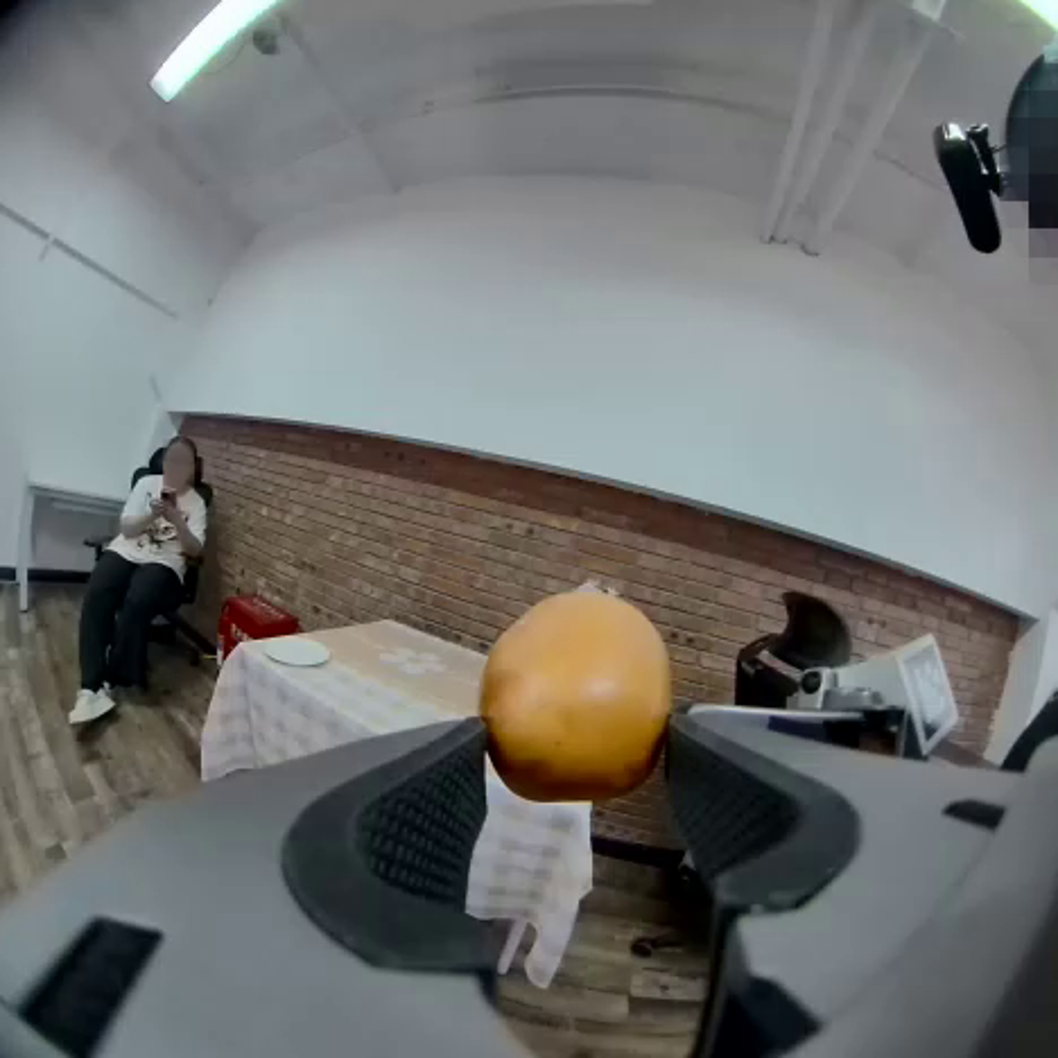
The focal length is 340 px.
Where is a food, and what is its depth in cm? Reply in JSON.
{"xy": [575, 681], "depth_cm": 10.7}
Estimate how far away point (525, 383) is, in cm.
119.0
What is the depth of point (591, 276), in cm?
120.6
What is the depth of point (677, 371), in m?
1.138
